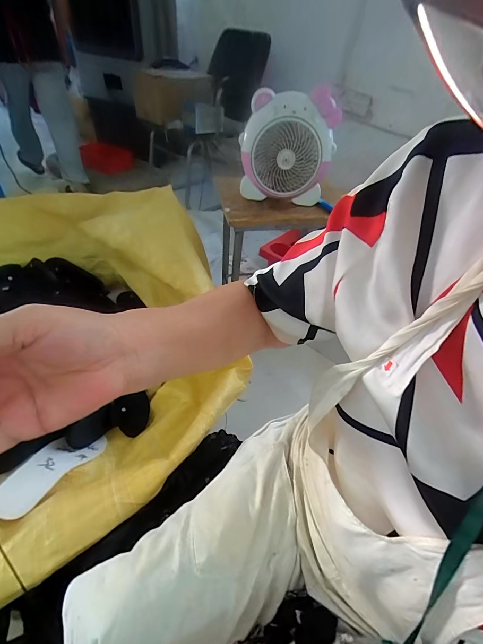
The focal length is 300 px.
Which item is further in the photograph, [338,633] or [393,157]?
[338,633]

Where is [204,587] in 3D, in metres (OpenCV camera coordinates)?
(-0.040, 0.289, 0.331)

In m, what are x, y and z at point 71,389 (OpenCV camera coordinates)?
(-0.111, 0.044, 0.199)

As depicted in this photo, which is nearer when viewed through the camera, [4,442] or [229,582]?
[4,442]

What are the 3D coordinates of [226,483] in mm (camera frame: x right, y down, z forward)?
(-20, 225, 424)

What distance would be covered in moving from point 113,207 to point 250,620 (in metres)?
1.228

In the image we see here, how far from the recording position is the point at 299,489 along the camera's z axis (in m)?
0.399

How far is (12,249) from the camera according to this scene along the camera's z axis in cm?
127.0

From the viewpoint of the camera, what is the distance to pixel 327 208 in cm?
96.7

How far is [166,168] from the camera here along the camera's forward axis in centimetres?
228.3

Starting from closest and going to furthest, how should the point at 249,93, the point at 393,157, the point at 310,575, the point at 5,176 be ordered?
1. the point at 393,157
2. the point at 310,575
3. the point at 5,176
4. the point at 249,93

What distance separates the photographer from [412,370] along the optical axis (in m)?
0.206

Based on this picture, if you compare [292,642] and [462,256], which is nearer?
[462,256]

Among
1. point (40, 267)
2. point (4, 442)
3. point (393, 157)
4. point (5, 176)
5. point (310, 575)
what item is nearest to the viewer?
point (4, 442)

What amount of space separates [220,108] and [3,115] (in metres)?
1.234

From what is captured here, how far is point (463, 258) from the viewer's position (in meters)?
0.192

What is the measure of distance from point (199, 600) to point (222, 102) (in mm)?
2100

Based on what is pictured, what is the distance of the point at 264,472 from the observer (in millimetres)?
420

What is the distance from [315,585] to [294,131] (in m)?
0.936

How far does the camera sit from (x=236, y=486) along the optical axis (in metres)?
0.417

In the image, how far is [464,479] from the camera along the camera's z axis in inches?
7.77

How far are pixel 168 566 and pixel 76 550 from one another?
26.9cm

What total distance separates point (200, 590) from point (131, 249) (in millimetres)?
774
